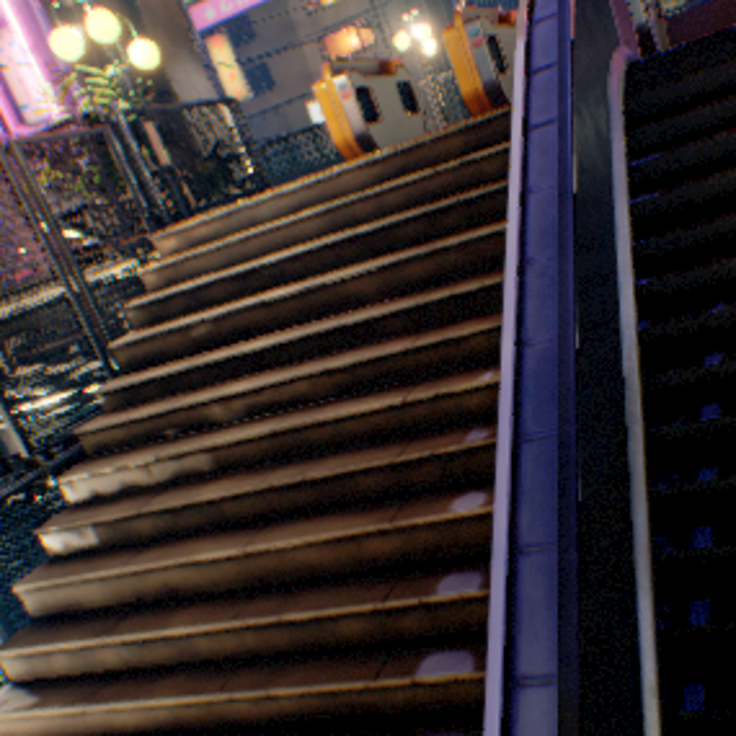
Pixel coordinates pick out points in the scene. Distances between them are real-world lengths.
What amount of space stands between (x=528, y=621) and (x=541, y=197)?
97.3 inches

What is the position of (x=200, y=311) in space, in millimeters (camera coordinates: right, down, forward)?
(-1359, -459, 7395)

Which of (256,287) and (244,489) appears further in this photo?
(256,287)

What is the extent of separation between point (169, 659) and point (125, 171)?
4.98m

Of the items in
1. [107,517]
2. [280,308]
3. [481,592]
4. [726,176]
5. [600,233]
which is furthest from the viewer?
[280,308]

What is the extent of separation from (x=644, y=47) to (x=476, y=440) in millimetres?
6081

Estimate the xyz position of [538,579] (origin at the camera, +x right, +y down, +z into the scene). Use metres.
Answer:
(0.72, 0.89, 3.33)

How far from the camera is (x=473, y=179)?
20.9 ft

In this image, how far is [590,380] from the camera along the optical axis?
395 centimetres

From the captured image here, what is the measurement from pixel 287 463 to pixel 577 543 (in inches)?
108

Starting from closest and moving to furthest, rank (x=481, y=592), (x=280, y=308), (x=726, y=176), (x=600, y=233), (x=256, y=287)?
(x=481, y=592) < (x=600, y=233) < (x=726, y=176) < (x=280, y=308) < (x=256, y=287)

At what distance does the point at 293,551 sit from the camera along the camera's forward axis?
198 inches

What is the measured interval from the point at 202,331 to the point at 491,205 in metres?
2.59

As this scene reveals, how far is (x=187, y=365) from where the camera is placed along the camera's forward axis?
6711 millimetres

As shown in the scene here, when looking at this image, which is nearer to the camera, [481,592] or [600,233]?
[481,592]

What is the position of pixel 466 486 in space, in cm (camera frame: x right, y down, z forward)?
(60, 70, 472)

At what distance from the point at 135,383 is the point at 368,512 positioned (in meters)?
2.83

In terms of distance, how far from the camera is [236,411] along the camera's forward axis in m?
6.24

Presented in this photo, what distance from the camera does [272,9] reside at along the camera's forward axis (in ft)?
175

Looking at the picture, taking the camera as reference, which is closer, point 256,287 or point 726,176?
point 726,176

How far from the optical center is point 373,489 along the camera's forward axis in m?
5.09

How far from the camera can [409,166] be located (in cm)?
692

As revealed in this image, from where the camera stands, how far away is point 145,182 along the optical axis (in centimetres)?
880
